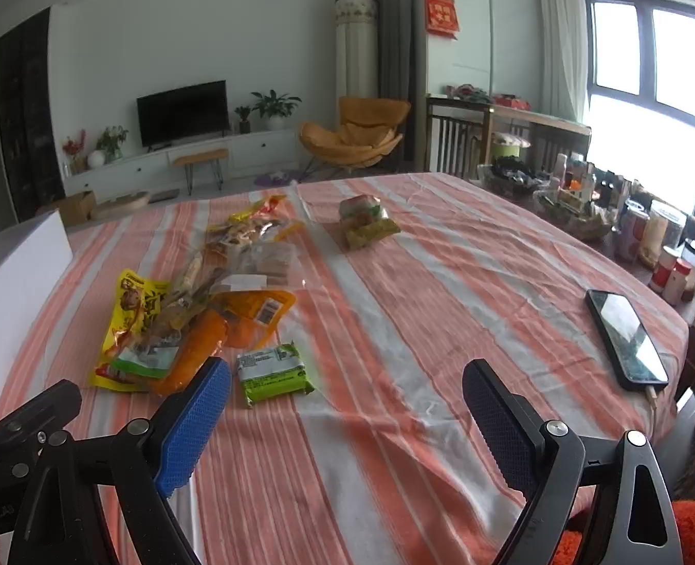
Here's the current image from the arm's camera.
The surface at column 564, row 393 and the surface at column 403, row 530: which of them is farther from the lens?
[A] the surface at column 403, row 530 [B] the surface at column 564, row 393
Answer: B
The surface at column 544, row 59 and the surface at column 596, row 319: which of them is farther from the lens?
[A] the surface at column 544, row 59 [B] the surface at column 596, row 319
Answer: A
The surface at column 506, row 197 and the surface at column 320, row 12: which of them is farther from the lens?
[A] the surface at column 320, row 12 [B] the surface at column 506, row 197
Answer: A
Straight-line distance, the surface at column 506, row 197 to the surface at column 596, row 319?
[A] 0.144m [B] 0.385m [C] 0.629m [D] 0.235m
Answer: C
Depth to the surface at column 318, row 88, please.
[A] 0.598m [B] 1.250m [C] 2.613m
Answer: C
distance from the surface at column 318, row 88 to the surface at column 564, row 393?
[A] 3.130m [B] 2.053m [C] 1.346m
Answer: A
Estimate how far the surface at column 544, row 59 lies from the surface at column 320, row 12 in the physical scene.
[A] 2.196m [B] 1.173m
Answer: A
